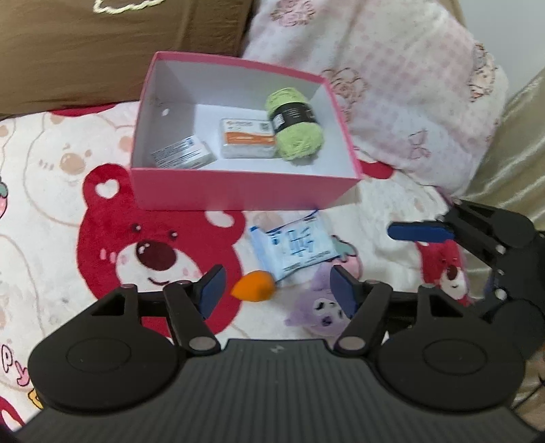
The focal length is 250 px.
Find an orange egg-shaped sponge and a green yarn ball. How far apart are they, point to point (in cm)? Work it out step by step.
Orange egg-shaped sponge: pixel (256, 286), depth: about 29.4 cm
Green yarn ball: pixel (298, 140), depth: about 37.8 cm
Offset across the image: about 20.5 cm
Depth offset = 37.8 - 29.4 = 8.4 cm
Distance = sqrt(offset across the image^2 + depth offset^2) = sqrt(20.5^2 + 8.4^2) = 22.2 cm
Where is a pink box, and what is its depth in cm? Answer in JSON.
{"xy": [190, 91], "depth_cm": 36.9}
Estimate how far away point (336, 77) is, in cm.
40.2
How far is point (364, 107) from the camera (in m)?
0.437
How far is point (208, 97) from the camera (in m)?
0.393
